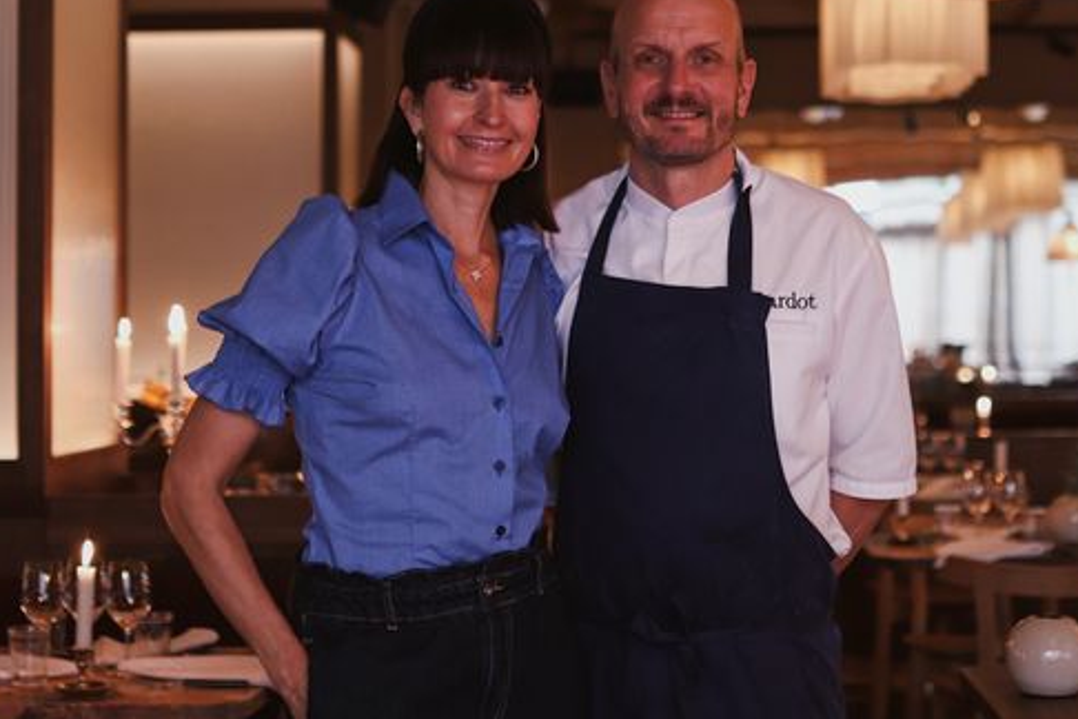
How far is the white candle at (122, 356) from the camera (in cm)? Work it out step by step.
Edge pixels: (123, 316), (123, 405)
True span ≈ 21.7 cm
Span in the image = 405 − 316 = 89 px
Focal length ≈ 2190 px
Depth = focal length × true span / span in the image = 2190 × 21.7 / 89 = 534.0 cm
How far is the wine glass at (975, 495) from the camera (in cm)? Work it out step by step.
Edge pixels: (976, 462), (977, 520)
True span ≈ 15.5 cm
Span in the image = √((977 − 976)² + (520 − 462)²) = 58 px
Depth = focal length × true span / span in the image = 2190 × 15.5 / 58 = 585.3 cm
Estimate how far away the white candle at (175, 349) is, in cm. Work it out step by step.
Edge pixels: (176, 302), (180, 407)
True span ≈ 25.1 cm
Span in the image = √((180 − 176)² + (407 − 302)²) = 105 px
Depth = focal length × true span / span in the image = 2190 × 25.1 / 105 = 523.5 cm
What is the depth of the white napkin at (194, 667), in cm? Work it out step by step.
Edge pixels: (117, 663), (265, 671)
True span ≈ 23.2 cm
Span in the image = √((265 − 117)² + (671 − 663)²) = 148 px
Depth = focal length × true span / span in the image = 2190 × 23.2 / 148 = 343.3 cm
